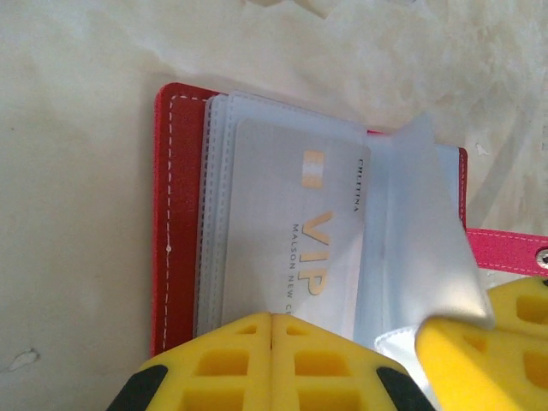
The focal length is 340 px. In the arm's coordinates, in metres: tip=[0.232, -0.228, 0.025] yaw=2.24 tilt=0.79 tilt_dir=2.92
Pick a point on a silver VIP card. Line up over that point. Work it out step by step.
Silver VIP card: pixel (300, 231)
Spot straight below the gripper: (245, 319)
Error right in the picture ≈ 0.010 m
Error up in the picture ≈ 0.028 m
Picture right, in the arm's axes = (cos(yaw), sin(yaw)) = (cos(2.24), sin(2.24)) = (-0.620, 0.784)
Picture up, in the arm's axes = (-sin(yaw), cos(yaw)) = (-0.784, -0.620)
Move = error right · picture right + error up · picture up = 0.010 · (-0.620, 0.784) + 0.028 · (-0.784, -0.620) = (-0.028, -0.010) m
Goal = tip + move = (0.232, -0.228) + (-0.028, -0.010) = (0.204, -0.238) m
Distance to move = √((-0.028)² + (-0.010)²) = 0.030 m
Lined up before moving (within 0.02 m)? 0.030 ≥ 0.02, so no
